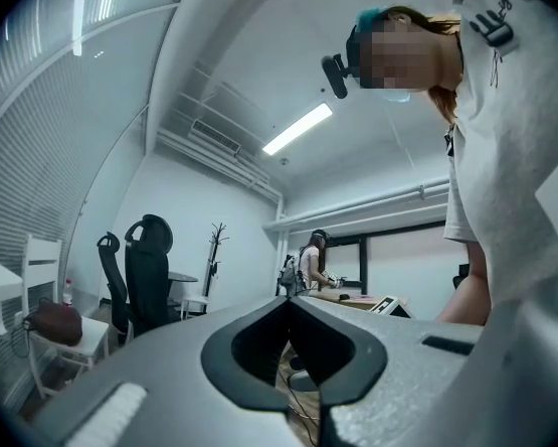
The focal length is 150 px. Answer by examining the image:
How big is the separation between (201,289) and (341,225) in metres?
2.735

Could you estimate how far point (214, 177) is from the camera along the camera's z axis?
3014 mm

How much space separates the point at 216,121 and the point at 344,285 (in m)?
3.894

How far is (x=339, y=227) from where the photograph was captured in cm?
262.6

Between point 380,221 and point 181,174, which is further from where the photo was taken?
point 181,174

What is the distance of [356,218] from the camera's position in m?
2.396

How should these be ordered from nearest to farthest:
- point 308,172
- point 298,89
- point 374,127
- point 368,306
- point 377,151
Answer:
point 368,306 → point 298,89 → point 374,127 → point 377,151 → point 308,172

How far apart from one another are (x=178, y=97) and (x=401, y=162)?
3878 mm

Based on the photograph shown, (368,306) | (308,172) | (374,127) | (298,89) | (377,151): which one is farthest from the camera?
(308,172)

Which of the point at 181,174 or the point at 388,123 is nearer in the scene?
the point at 388,123

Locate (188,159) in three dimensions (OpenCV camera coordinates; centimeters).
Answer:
(-184.4, -127.8, 268.5)

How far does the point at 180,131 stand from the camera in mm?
2297

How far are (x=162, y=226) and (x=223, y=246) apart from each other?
7.774ft

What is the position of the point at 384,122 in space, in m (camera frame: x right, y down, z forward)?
(1.720, -1.674, 1.858)

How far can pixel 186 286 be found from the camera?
7.373ft

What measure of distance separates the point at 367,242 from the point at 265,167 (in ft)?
8.788

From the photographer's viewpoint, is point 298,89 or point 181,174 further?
point 181,174

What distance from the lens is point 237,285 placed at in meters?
2.857

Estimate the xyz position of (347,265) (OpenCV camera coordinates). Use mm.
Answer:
(1285, 799, 2633)

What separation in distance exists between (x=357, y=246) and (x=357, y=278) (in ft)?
1.938

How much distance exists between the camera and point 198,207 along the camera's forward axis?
2674 mm

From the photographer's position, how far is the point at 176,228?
7.643 ft

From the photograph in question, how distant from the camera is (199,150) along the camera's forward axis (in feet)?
7.796
